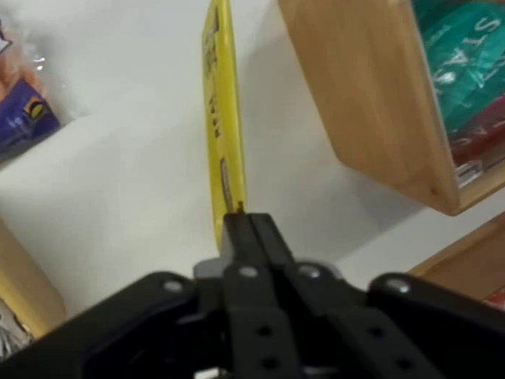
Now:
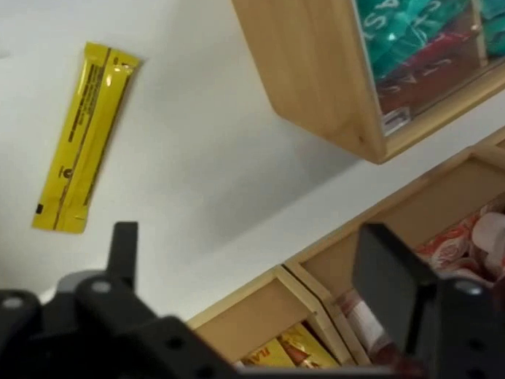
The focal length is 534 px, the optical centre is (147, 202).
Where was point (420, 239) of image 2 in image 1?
[492, 287]
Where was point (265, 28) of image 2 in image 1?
[332, 84]
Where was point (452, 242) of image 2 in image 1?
out of view
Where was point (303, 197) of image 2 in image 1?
[368, 243]
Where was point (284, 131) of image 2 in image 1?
[348, 179]
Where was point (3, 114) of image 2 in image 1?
[82, 167]
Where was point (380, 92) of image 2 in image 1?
[451, 145]
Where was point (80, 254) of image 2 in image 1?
hidden
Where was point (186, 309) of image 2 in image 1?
hidden
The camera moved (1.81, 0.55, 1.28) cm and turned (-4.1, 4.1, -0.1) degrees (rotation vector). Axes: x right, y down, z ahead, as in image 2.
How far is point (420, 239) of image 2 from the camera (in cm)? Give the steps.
Same point in image 1: (492, 287)
Lens distortion: small
Corrected for the turn = (492, 287) rotated by (4.1, -4.1, 0.1) degrees = (437, 246)
Disparity in x = 437 − 420 = 17 px
Pixels from centre = 437 − 147 = 290 px
Depth = (focal length × move right − pixels from centre × move ahead) ÷ disparity = (534 × 1.81 − 290 × 1.28) ÷ 17 = (966.54 − 371.2) ÷ 17 = 595.34 ÷ 17 = 35.0 cm
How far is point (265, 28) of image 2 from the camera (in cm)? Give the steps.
Same point in image 1: (332, 84)
Lens distortion: small
Corrected for the turn = (332, 84) rotated by (4.1, -4.1, 0.1) degrees = (293, 47)
Disparity in x = 293 − 265 = 28 px
Pixels from centre = 293 − 147 = 146 px
Depth = (focal length × move right − pixels from centre × move ahead) ÷ disparity = (534 × 1.81 − 146 × 1.28) ÷ 28 = (966.54 − 186.88) ÷ 28 = 779.66 ÷ 28 = 27.8 cm
